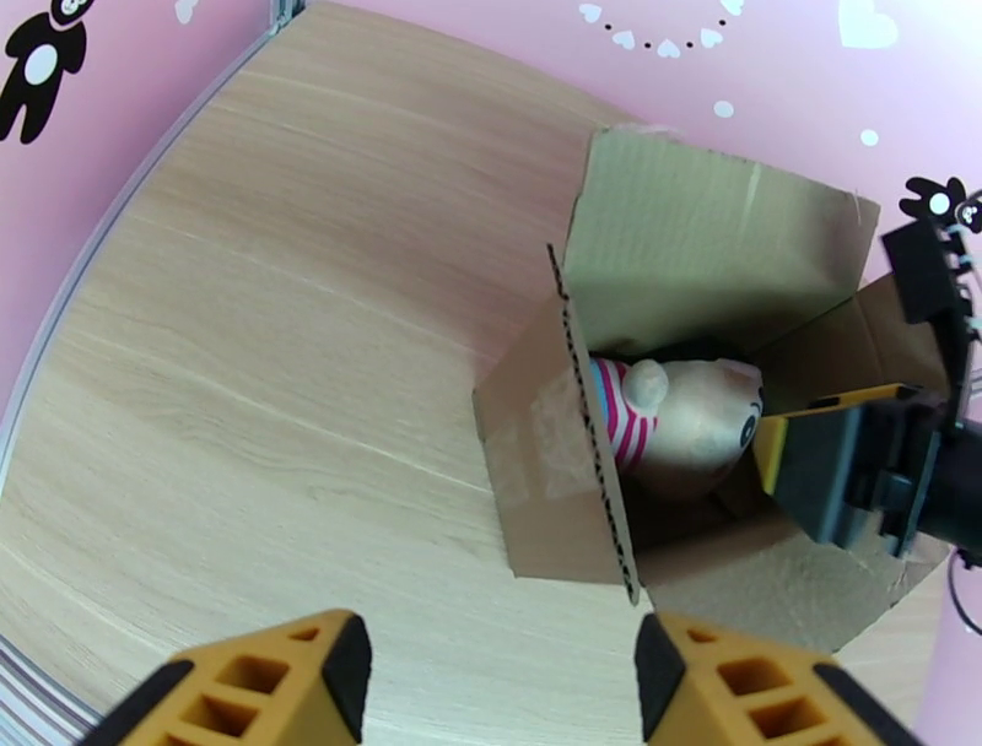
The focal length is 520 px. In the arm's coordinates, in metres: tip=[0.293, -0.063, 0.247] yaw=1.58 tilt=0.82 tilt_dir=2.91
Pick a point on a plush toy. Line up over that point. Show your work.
Plush toy: pixel (680, 421)
Going straight down, the gripper lands at: (403, 568)
Gap right in the image ≈ 0.145 m
Gap up in the image ≈ 0.084 m
Image right, in the arm's axes = (cos(yaw), sin(yaw)) = (cos(1.58), sin(1.58)) = (-0.009, 1.000)
Image up, in the arm's axes = (-sin(yaw), cos(yaw)) = (-1.000, -0.009)
Move = gap right * image right + gap up * image up = 0.145 * (-0.009, 1.000) + 0.084 * (-1.000, -0.009) = (-0.085, 0.144) m
New position = tip + move = (0.293, -0.063) + (-0.085, 0.144) = (0.208, 0.081) m
Length of the move = sqrt((-0.085)^2 + 0.144^2) = 0.167 m
Already lined up (within 0.02 m)? 0.167 >= 0.02, so no
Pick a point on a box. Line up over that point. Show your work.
Box: pixel (690, 242)
Going straight down, the gripper lands at: (403, 568)
Gap right in the image ≈ 0.109 m
Gap up in the image ≈ 0.149 m
Image right, in the arm's axes = (cos(yaw), sin(yaw)) = (cos(1.58), sin(1.58)) = (-0.009, 1.000)
Image up, in the arm's axes = (-sin(yaw), cos(yaw)) = (-1.000, -0.009)
Move = gap right * image right + gap up * image up = 0.109 * (-0.009, 1.000) + 0.149 * (-1.000, -0.009) = (-0.150, 0.108) m
New position = tip + move = (0.293, -0.063) + (-0.150, 0.108) = (0.143, 0.045) m
Length of the move = sqrt((-0.150)^2 + 0.108^2) = 0.185 m
Already lined up (within 0.02 m)? 0.185 >= 0.02, so no
